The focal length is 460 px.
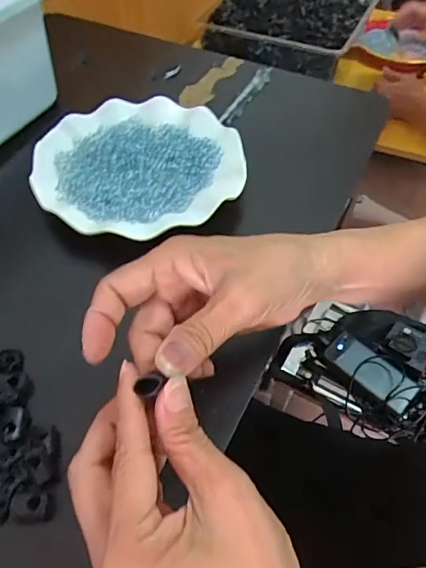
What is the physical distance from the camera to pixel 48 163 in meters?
0.402

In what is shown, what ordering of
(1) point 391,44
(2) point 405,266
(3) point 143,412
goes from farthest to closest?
(1) point 391,44
(2) point 405,266
(3) point 143,412

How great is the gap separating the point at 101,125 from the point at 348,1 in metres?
0.645

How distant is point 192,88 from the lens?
515 mm

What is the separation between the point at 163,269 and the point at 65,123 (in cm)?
26.6

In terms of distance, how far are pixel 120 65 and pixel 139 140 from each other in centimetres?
20.2

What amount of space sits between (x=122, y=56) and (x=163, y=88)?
0.078 m

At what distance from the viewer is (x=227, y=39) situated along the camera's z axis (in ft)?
2.656

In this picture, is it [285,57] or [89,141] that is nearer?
[89,141]

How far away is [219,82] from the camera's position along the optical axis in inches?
20.73

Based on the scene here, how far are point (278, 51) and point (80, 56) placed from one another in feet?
1.297

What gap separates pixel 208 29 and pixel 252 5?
139 mm

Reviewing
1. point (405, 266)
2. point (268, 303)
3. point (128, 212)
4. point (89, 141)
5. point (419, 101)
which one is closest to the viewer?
point (268, 303)

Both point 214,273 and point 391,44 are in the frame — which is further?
point 391,44

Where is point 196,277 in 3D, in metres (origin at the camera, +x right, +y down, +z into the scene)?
(-0.009, -0.003, 0.247)

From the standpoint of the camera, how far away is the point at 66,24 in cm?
57.0

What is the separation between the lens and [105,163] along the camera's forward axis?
41.2cm

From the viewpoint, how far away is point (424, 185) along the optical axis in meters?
0.930

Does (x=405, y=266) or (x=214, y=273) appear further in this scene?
(x=405, y=266)

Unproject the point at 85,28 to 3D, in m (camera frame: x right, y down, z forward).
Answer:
(-0.162, -0.325, 0.580)

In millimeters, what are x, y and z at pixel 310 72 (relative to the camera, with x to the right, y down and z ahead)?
(182, -397, 855)

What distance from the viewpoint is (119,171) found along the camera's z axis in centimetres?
40.8

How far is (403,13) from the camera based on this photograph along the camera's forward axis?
2.800ft
